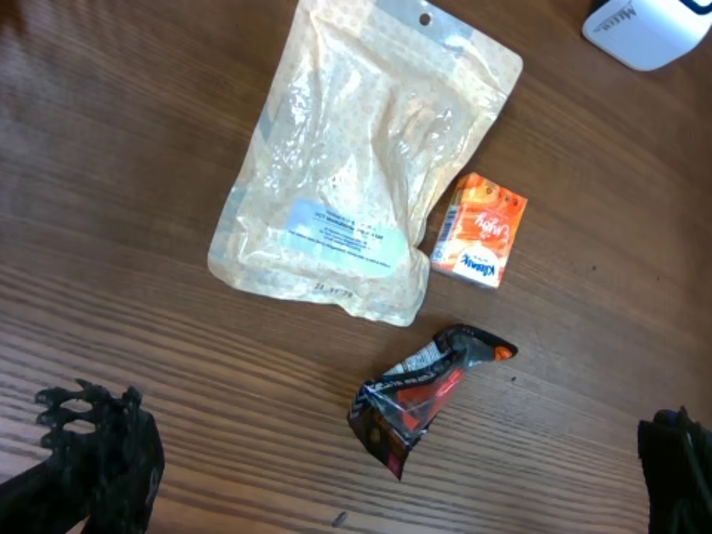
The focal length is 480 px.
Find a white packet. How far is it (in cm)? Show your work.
Location: (393, 83)
Opposite edges: (260, 118), (445, 186)
Size in the image = √((445 − 260)² + (186 − 118)²) = 197 px
True size ≈ 13.3 cm
Depth = focal length × true size / size in the image = 480 × 13.3 / 197 = 32.4 cm
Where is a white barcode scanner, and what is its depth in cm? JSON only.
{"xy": [647, 30], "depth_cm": 38.7}
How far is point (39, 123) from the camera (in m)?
0.273
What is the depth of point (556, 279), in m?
0.417
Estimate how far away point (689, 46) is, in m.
0.392
